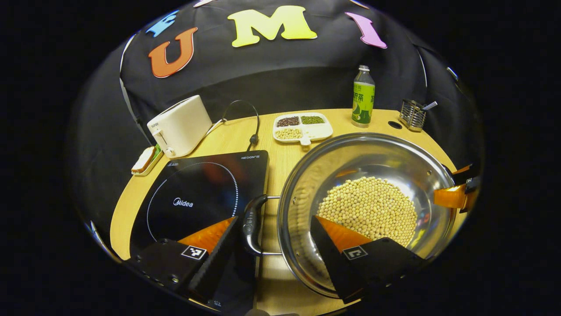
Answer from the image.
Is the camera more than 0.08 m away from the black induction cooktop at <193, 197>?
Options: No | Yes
Yes
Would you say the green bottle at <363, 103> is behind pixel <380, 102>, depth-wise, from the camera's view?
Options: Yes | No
No
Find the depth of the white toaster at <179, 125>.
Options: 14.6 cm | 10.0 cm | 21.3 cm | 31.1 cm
31.1 cm
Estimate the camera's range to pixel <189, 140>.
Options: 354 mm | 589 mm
354 mm
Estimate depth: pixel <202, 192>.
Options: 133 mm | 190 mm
190 mm
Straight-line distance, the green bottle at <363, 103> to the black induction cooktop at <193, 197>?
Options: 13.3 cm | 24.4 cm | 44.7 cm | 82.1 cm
44.7 cm
